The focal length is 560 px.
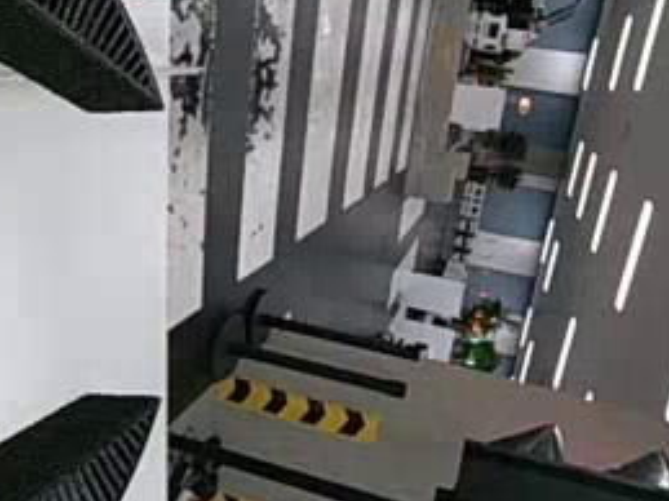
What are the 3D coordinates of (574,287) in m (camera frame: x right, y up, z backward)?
(3.973, -0.621, -9.072)

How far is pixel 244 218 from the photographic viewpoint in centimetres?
264.8

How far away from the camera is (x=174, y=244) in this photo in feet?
6.934

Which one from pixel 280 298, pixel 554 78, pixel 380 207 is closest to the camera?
pixel 280 298

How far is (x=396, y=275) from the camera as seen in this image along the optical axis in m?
7.355

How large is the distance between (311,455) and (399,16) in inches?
142.68

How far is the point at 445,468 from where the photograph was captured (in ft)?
8.194

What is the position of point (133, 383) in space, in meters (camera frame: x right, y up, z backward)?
(-0.234, -0.155, -0.660)

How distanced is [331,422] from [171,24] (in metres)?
1.756

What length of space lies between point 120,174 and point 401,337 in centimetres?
715.9

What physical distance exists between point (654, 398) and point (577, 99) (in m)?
10.500

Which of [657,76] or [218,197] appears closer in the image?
[218,197]

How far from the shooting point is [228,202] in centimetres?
246.5

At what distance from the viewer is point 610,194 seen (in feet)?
25.997

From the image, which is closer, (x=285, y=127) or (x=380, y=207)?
(x=285, y=127)

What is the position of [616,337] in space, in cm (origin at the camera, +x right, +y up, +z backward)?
(314.0, -96.7, -608.3)

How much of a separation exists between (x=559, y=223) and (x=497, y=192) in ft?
6.445

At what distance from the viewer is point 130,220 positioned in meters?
0.595

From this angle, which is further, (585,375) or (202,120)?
(585,375)

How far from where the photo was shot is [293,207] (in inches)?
127.65

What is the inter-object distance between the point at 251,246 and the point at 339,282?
1.943m

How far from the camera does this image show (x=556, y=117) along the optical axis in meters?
13.421

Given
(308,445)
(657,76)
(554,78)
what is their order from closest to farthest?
(308,445) < (657,76) < (554,78)
